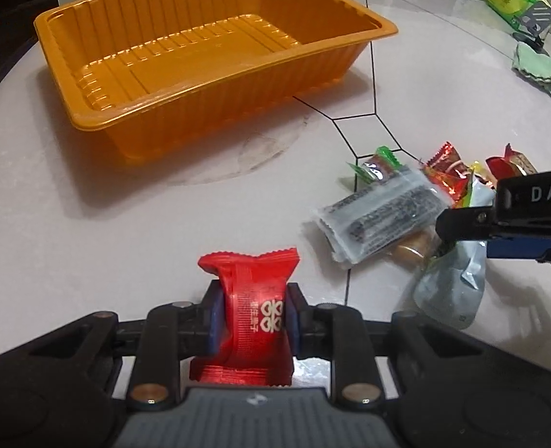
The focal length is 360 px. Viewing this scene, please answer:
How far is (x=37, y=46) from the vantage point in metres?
0.329

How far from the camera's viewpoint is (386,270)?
0.726 feet

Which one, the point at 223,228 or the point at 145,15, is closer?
the point at 223,228

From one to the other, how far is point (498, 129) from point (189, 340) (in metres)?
0.369

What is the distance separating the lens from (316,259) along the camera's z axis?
221 mm

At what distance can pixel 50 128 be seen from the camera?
25.8cm

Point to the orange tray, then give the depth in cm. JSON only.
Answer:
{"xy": [188, 55], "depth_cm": 32.4}

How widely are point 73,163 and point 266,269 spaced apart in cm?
18.2

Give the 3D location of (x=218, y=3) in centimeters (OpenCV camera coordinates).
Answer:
(-6.3, -24.9, 35.1)

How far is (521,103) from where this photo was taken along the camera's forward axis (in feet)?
1.196

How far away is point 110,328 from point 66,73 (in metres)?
0.192

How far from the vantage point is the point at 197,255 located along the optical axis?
0.700 feet

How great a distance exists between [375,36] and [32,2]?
2.944m

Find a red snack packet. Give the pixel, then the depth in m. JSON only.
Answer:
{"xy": [251, 307], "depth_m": 0.142}

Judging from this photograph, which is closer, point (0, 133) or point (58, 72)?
point (58, 72)

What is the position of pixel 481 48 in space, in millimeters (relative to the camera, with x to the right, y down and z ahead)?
(318, -258, 436)

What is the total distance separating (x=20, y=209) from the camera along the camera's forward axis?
0.698ft

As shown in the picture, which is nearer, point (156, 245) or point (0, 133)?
point (156, 245)

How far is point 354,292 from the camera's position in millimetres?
212
